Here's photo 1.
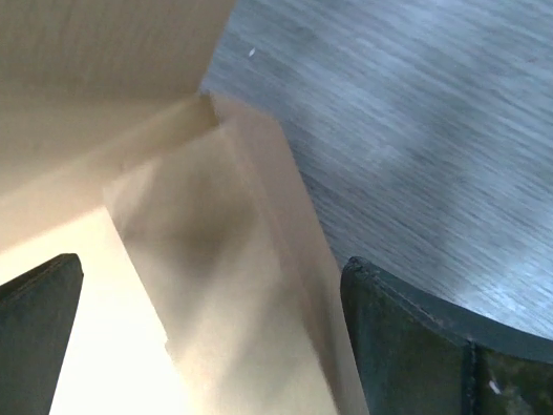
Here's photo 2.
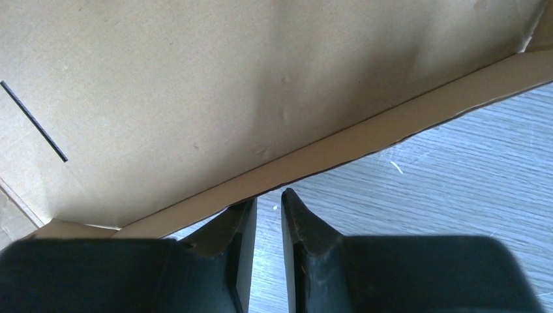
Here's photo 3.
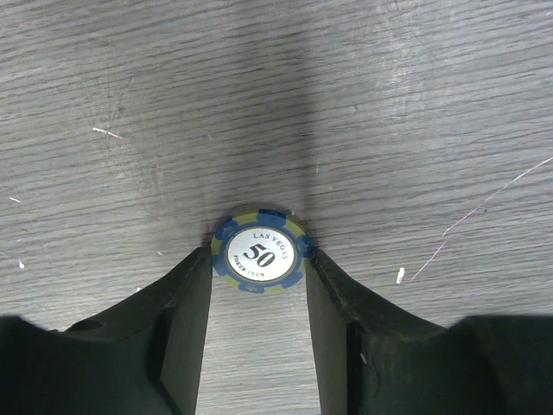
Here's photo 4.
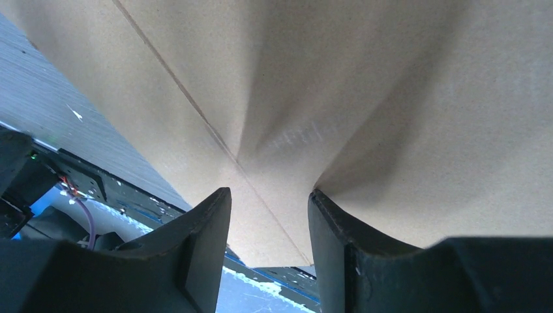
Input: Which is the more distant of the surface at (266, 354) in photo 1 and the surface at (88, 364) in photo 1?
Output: surface at (88, 364) in photo 1
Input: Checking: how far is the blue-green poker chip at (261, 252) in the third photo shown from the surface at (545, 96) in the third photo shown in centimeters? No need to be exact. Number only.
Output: 11
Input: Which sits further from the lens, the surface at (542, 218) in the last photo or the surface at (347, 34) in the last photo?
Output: surface at (542, 218) in the last photo
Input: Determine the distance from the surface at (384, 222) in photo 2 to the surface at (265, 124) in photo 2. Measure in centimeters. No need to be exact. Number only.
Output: 10
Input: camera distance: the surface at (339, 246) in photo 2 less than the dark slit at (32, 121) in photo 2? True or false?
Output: true
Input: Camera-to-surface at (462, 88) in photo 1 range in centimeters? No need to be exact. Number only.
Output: 17
